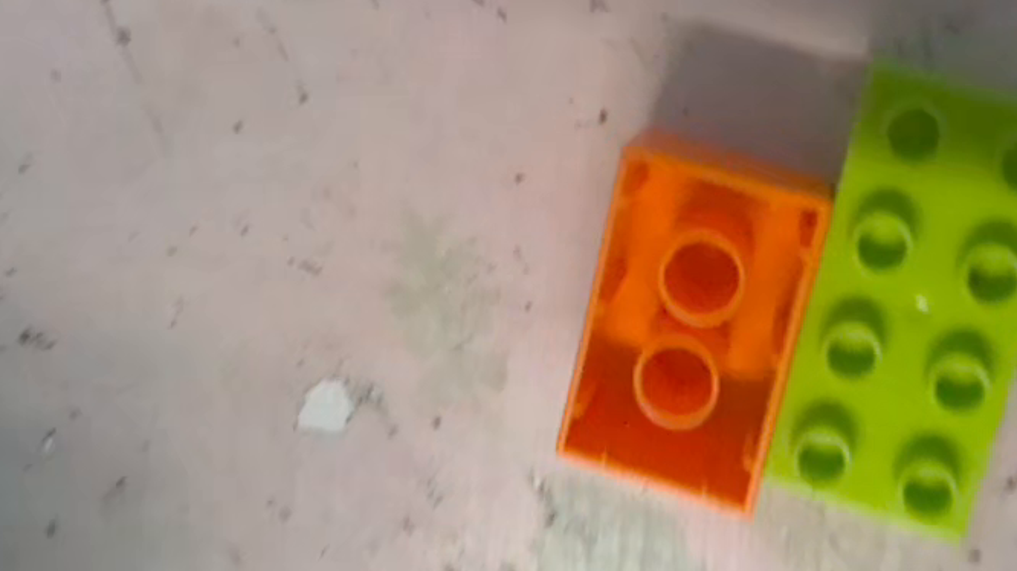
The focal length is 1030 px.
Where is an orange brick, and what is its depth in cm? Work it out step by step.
Pixel: (712, 226)
Opposite edges: (647, 482), (734, 158)
Size in the image = sqrt((734 - 647)^2 + (482 - 158)^2) = 335 px
Actual size: about 5.1 cm
Depth = focal length * actual size / size in the image = 1030 * 5.1 / 335 = 15.7 cm
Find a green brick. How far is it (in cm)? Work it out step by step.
Pixel: (956, 182)
Opposite edges: (857, 507), (983, 92)
Size in the image = sqrt((983 - 857)^2 + (507 - 92)^2) = 434 px
Actual size: about 6.3 cm
Depth = focal length * actual size / size in the image = 1030 * 6.3 / 434 = 15.0 cm
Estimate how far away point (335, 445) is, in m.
0.203
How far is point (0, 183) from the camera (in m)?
0.210
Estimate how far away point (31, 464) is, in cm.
21.8
